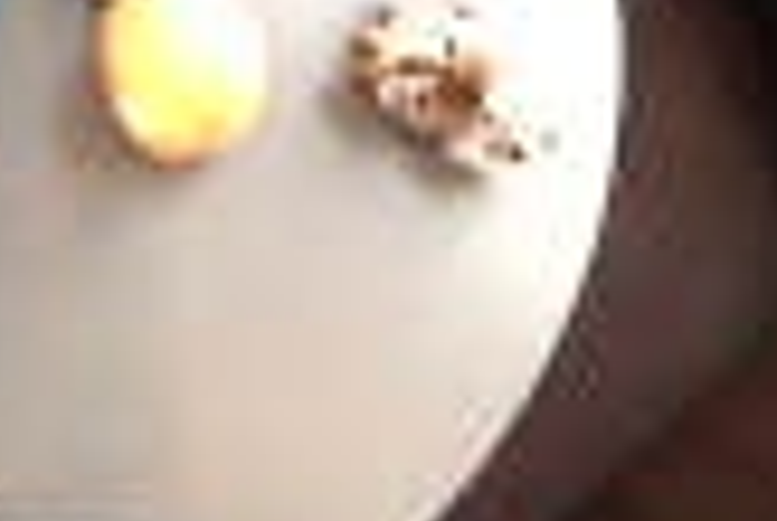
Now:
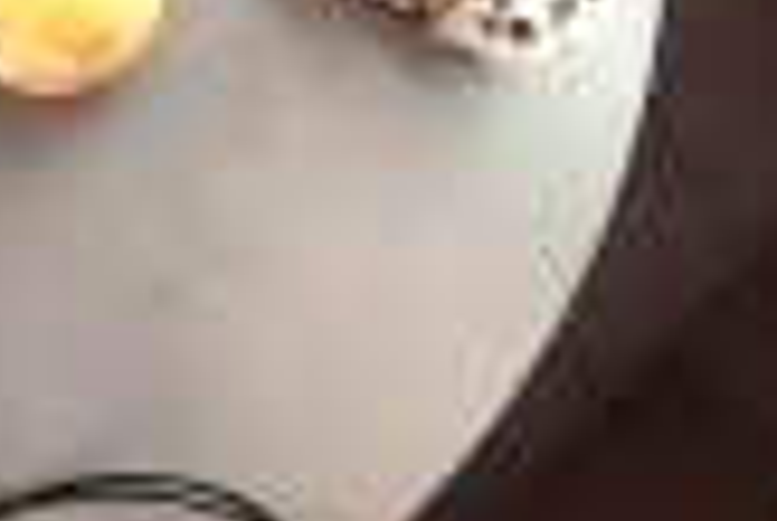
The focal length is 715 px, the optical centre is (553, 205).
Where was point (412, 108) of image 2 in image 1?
[424, 213]
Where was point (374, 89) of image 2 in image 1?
[397, 195]
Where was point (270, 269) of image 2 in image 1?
[302, 326]
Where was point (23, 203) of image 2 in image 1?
[113, 243]
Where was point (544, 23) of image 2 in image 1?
[534, 150]
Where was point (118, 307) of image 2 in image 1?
[176, 341]
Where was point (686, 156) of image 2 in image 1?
[626, 309]
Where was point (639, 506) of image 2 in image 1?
out of view
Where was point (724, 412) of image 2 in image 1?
out of view
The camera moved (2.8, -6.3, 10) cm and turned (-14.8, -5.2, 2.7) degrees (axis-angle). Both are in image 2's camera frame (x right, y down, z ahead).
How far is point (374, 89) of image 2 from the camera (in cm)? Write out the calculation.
Same point in image 1: (397, 195)
Lens distortion: small
With the camera's turn undone = (397, 195) rotated by (14.8, 5.2, -2.7) degrees = (455, 13)
Parallax in x = 455 − 374 = 81 px
Pixels from centre = 455 − 553 = -98 px
Depth = (focal length × move right − pixels from centre × move ahead) ÷ parallax = (715 × 2.8 − (-98) × 10) ÷ 81 = (2002 − (-980)) ÷ 81 = 2982 ÷ 81 = 36.8 cm
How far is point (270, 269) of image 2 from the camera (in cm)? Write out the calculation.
Same point in image 1: (302, 326)
Lens distortion: too large to triangulate
Depth ≈ 34.5 cm
